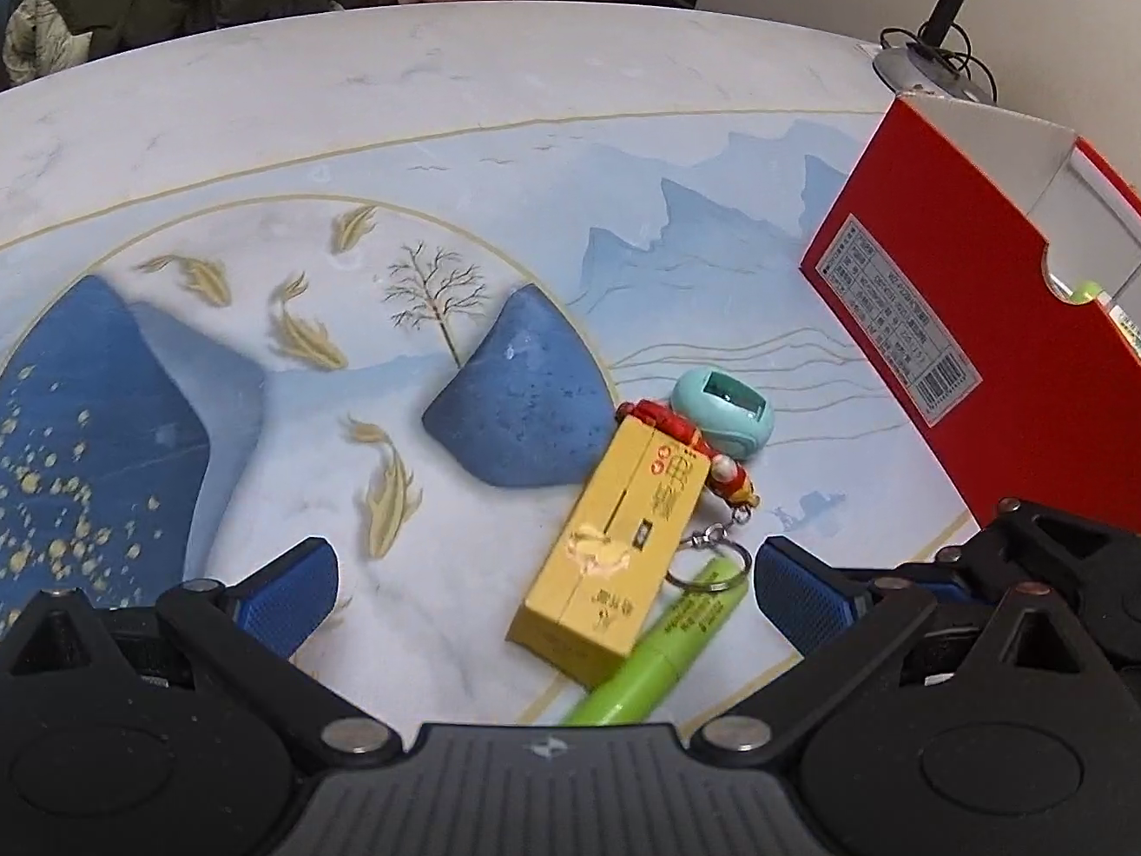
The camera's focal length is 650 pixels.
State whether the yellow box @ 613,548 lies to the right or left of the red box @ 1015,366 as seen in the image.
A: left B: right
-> A
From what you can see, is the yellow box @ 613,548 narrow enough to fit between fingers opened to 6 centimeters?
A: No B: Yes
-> B
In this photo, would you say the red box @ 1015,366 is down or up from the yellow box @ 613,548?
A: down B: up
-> B
